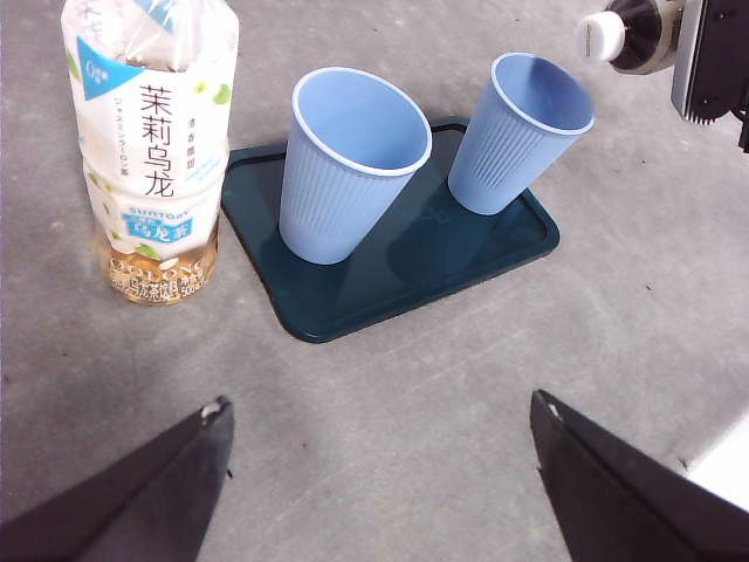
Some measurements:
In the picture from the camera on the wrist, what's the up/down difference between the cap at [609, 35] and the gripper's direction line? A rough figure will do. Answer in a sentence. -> Relative to where the jaws point in the wrist view, the cap at [609, 35] is 10 centimetres up.
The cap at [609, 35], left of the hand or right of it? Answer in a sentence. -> To bring the tool in line with the cap at [609, 35], nudge it right.
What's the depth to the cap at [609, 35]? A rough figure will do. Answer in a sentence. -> The distance between the camera and the cap at [609, 35] comes out to 33 centimetres.
